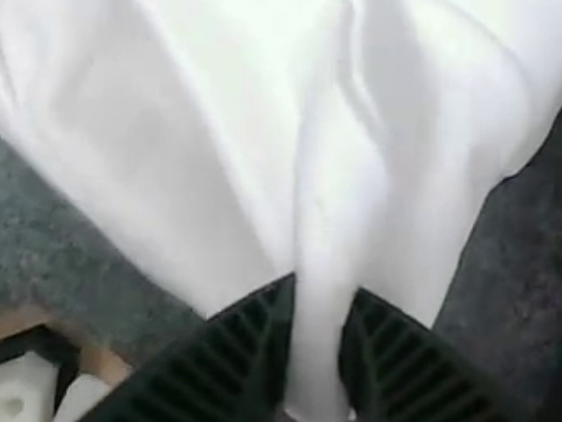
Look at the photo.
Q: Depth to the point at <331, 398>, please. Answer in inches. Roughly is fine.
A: 5 inches
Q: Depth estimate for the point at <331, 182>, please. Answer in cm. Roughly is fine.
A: 14 centimeters
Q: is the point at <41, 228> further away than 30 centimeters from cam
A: nope
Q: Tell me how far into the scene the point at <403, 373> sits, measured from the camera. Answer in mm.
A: 110 millimeters
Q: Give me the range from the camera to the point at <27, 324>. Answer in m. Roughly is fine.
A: 0.23 meters
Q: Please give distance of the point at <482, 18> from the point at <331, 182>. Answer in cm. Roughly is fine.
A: 5 centimeters
